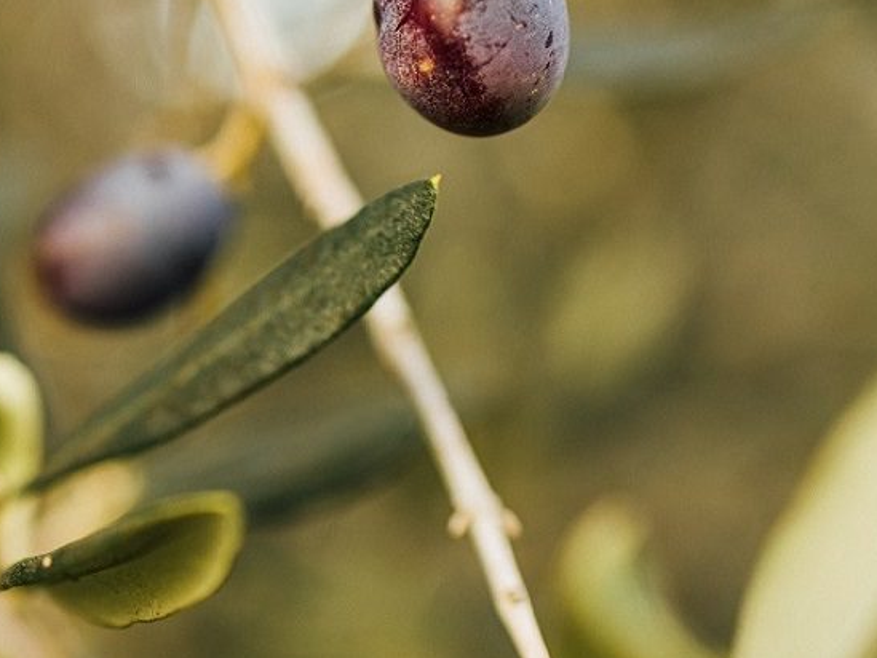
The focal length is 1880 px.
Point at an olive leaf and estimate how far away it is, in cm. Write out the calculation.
Location: (259, 331)
Endpoints: (40, 483), (436, 197)
Size in the image = √((436 − 40)² + (483 − 197)²) = 488 px
Real size ≈ 3.9 cm
Distance from the camera = focal length × real size ÷ size in the image = 1880 × 3.9 ÷ 488 = 15.0 cm
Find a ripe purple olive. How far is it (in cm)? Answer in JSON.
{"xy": [470, 13], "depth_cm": 14.4}
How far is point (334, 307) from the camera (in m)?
0.142
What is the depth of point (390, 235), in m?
0.141
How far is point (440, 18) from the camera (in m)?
0.145
